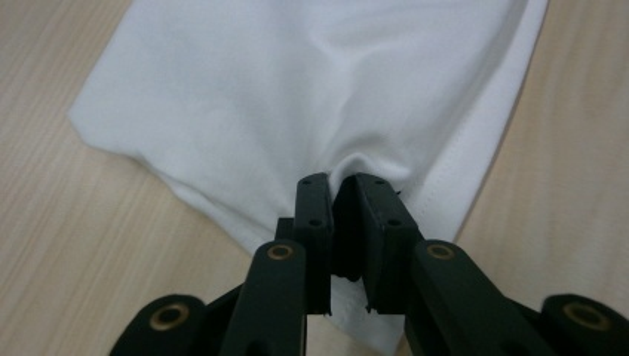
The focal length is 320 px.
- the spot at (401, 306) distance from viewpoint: 77mm
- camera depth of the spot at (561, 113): 107mm
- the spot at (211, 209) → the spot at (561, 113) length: 126mm
